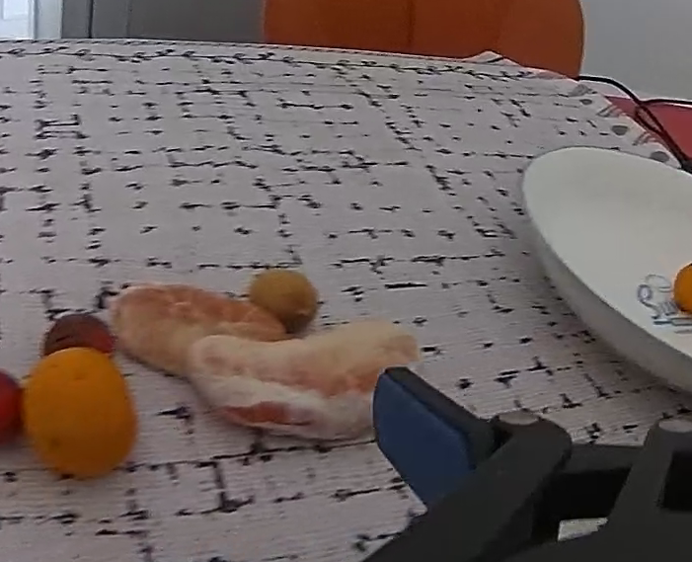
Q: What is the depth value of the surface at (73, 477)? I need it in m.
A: approx. 0.212 m
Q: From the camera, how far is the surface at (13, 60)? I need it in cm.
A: approx. 44.8 cm
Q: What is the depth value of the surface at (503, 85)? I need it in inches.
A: approx. 23.5 in
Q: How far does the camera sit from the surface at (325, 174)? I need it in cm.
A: approx. 39.6 cm
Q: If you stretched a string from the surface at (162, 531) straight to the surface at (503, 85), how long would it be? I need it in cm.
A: approx. 49.3 cm
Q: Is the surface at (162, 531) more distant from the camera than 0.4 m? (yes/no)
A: no
